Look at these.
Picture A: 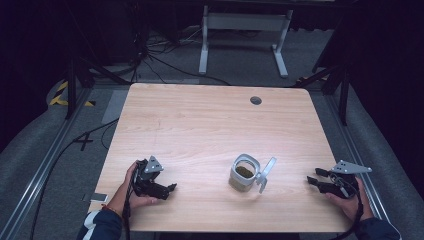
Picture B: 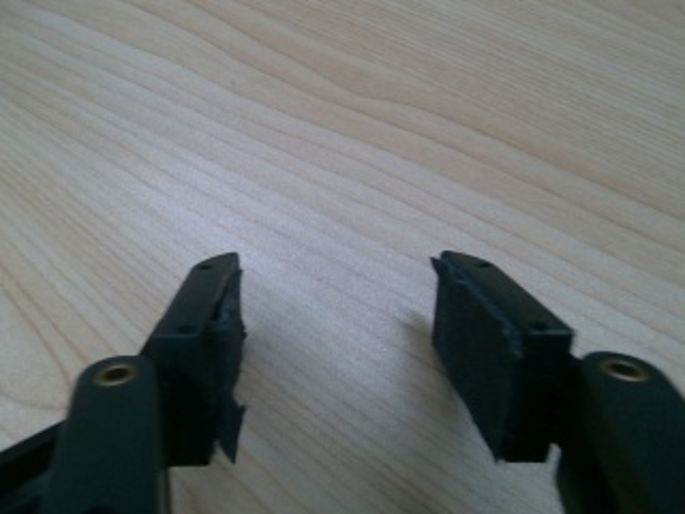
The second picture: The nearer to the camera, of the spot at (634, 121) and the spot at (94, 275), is the spot at (94, 275).
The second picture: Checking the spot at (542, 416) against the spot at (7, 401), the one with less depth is the spot at (542, 416).
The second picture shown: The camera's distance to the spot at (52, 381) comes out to 103 millimeters.
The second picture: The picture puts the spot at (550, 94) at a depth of 175 millimeters.
